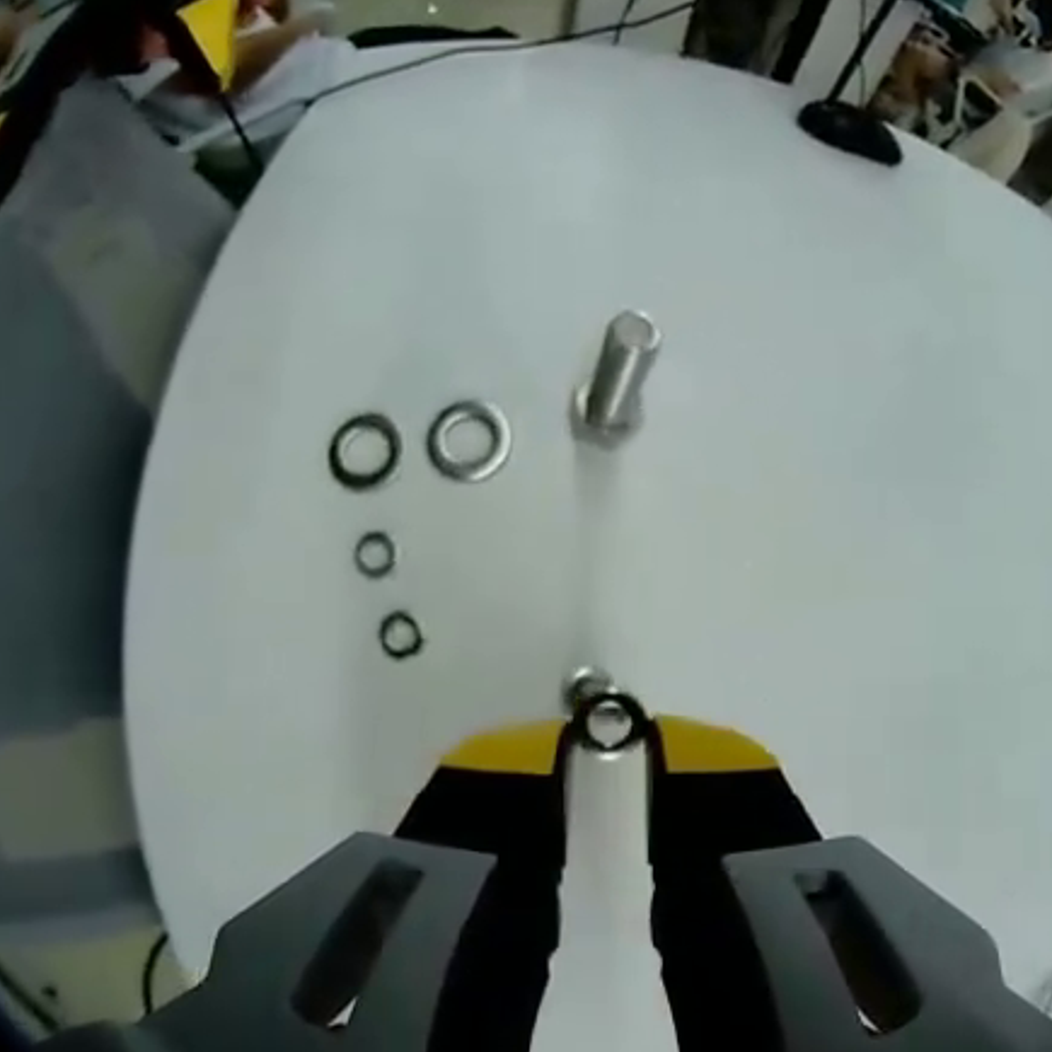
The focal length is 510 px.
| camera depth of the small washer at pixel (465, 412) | 8.5 in |
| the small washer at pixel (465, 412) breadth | 1.4 in |
